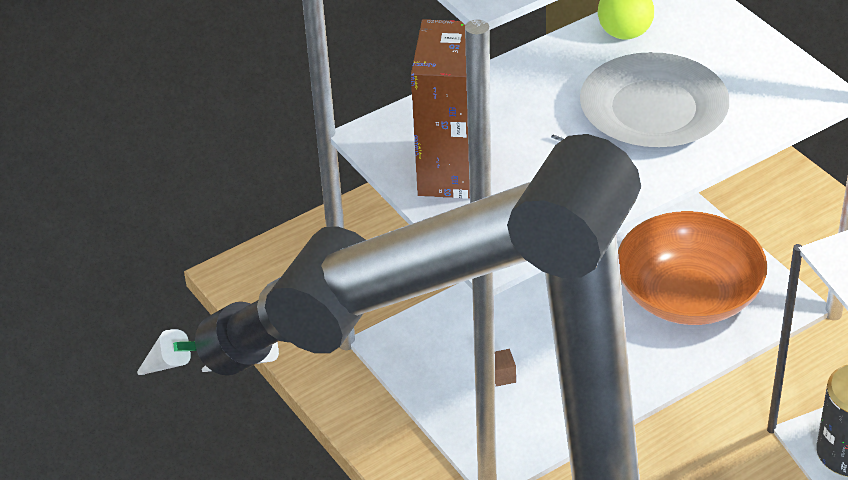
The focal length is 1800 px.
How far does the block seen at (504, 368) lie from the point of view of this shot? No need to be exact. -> 204 cm
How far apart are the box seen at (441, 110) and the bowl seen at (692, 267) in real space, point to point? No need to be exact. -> 56 cm
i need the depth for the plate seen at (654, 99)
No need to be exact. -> 191 cm
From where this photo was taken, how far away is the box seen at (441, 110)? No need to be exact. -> 174 cm
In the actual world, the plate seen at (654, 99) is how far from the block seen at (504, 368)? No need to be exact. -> 36 cm
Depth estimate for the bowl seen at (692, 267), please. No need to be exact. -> 218 cm
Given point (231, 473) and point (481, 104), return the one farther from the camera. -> point (231, 473)
